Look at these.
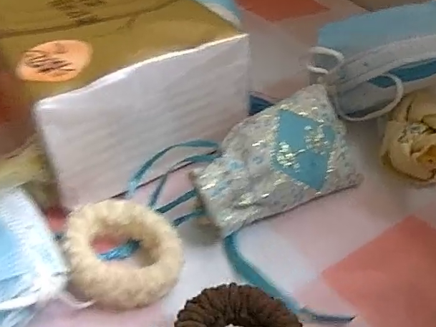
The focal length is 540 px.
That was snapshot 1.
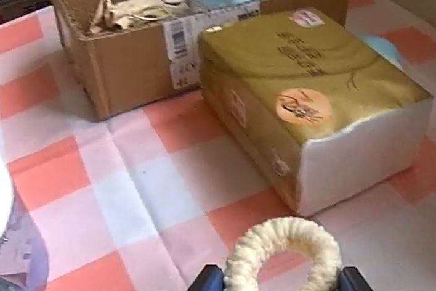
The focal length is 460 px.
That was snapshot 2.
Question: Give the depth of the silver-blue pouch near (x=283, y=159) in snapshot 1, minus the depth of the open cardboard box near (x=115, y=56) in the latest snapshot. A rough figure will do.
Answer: -76 millimetres

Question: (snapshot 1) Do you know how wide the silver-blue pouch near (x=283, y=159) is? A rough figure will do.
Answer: ~42 millimetres

